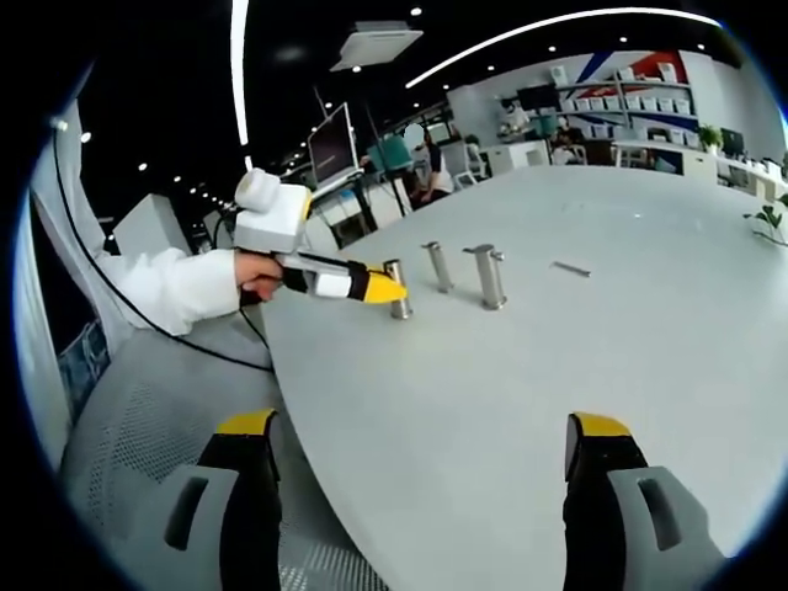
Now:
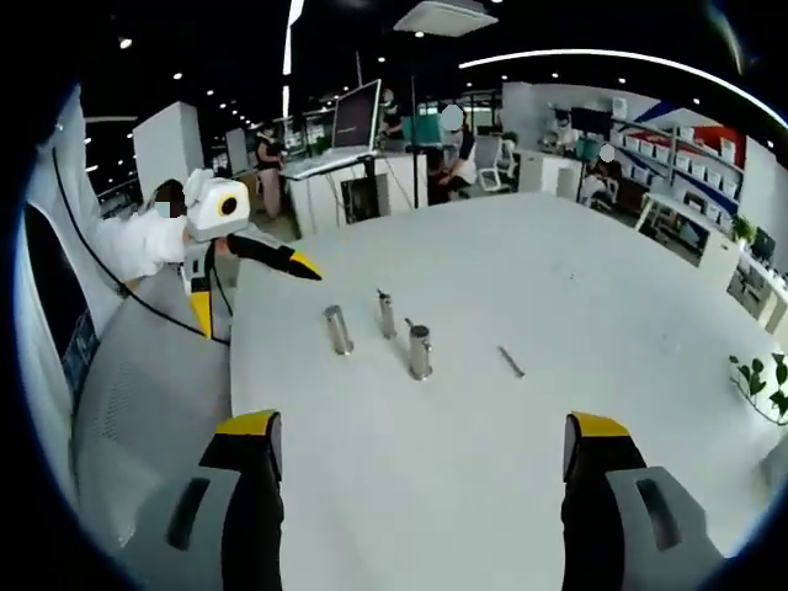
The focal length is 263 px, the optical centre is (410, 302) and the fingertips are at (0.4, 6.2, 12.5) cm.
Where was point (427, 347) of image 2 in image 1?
[499, 258]
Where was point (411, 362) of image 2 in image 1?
[483, 295]
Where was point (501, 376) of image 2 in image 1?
[569, 282]
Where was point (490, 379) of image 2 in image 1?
[562, 286]
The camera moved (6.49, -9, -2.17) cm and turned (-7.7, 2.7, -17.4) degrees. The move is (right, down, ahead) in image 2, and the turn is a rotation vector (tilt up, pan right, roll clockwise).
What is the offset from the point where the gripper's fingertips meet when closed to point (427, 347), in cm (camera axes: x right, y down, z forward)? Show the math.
Same point in image 1: (499, 258)
Lens distortion: small
With the camera's turn undone = (499, 258) rotated by (7.7, -2.7, 17.4) degrees = (502, 250)
Parallax in y = 250 - 347 = -97 px
Pixels from centre = 250 - 302 = -52 px
Depth = (focal length * move down - pixels from centre * move ahead) / parallax = (263 * (-9) - (-52) * (-2.17)) / (-97) = (-2367 - 112.84) / (-97) = -2479.84 / (-97) = 25.6 cm
Right of the camera: about 1.8 cm
Down from the camera: about 4.5 cm
Offset = (right, down, depth) - fingertips = (1.8, 4.5, 25.6) - (0.4, 6.2, 12.5) = (1.4, -1.7, 13.1) cm
Between the fingers? no
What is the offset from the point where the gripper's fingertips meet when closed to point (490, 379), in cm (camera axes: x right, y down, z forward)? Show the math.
Same point in image 1: (562, 286)
Lens distortion: large, but it mostly cancels out here
With the camera's turn undone = (562, 286) rotated by (7.7, -2.7, 17.4) degrees = (550, 295)
Parallax in y = 295 - 379 = -84 px
Pixels from centre = 295 - 302 = -7 px
Depth = (focal length * move down - pixels from centre * move ahead) / parallax = (263 * (-9) - (-7) * (-2.17)) / (-84) = (-2367 - 15.19) / (-84) = -2382.19 / (-84) = 28.4 cm
Right of the camera: about 9.3 cm
Down from the camera: about 9.0 cm
Offset = (right, down, depth) - fingertips = (9.3, 9.0, 28.4) - (0.4, 6.2, 12.5) = (8.9, 2.8, 15.9) cm
Between the fingers? no
